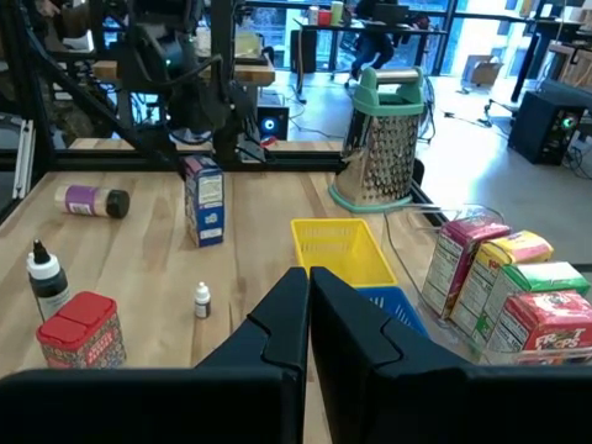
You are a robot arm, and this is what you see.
### From the surface at (452,326), how far is the carton at (205,201)?
1: 4 cm 2: 37 cm 3: 8 cm 4: 17 cm
2: 37 cm

### Depth estimate for the carton at (205,201), please.
1: 89 cm 2: 136 cm 3: 58 cm
3: 58 cm

### Can you measure the surface at (191,169) to the surface at (456,286)?
1: 14 cm 2: 23 cm 3: 8 cm 4: 38 cm
4: 38 cm

### Depth estimate for the surface at (456,286), please.
1: 83 cm 2: 49 cm
2: 49 cm

### From the camera's point of view, is the surface at (576,112) more than 140 cm away?
1: Yes 2: No
1: Yes

### I'm checking: the surface at (452,326) further than 22 cm from the camera?
1: No 2: Yes
2: Yes

